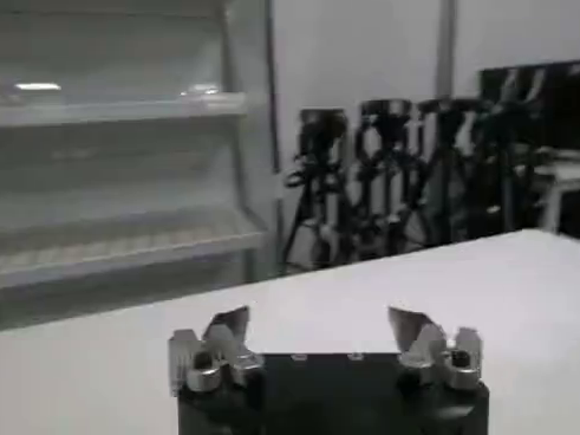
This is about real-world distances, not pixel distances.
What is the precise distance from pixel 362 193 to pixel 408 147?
32.8 centimetres

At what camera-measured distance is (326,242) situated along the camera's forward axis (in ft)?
4.047

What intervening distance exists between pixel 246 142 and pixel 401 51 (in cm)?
98.6

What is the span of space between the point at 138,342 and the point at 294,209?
3.401ft

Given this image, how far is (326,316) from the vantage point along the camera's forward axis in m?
0.534

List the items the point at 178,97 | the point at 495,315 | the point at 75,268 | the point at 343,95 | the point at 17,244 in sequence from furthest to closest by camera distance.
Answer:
the point at 343,95 → the point at 178,97 → the point at 17,244 → the point at 75,268 → the point at 495,315

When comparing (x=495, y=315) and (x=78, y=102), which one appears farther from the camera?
(x=78, y=102)

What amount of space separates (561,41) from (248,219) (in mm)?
2009

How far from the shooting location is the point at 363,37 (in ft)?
5.510

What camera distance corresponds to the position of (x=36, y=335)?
52.2 cm

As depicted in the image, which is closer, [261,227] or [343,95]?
[261,227]

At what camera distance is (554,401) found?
35.9 centimetres

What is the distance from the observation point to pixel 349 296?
58.4 centimetres

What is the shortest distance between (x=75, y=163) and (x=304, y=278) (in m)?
0.952

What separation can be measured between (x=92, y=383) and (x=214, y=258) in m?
1.005

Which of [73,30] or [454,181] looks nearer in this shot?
[73,30]

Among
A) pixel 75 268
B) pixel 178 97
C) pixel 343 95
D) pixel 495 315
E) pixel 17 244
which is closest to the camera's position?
pixel 495 315

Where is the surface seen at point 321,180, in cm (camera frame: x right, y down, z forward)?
(10.2, -11.8, 124.3)

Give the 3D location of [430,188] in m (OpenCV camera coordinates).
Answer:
(0.585, -0.120, 1.611)

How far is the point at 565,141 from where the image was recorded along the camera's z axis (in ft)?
5.574

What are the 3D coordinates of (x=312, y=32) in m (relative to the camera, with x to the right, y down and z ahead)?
(0.092, -0.754, 1.593)

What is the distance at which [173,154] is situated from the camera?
4.328ft

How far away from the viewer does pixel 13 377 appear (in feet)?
1.434
